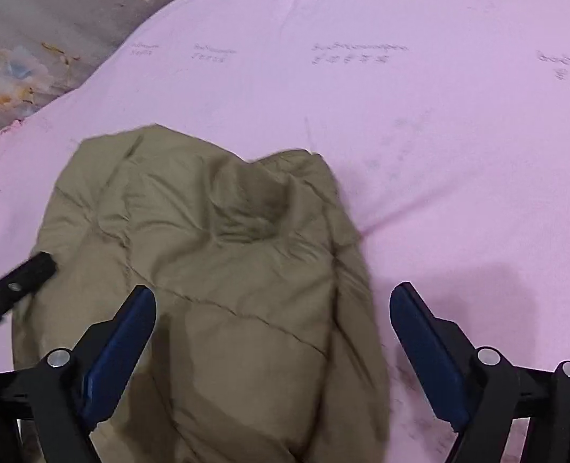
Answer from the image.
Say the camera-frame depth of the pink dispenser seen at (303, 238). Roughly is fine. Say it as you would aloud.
not in this picture

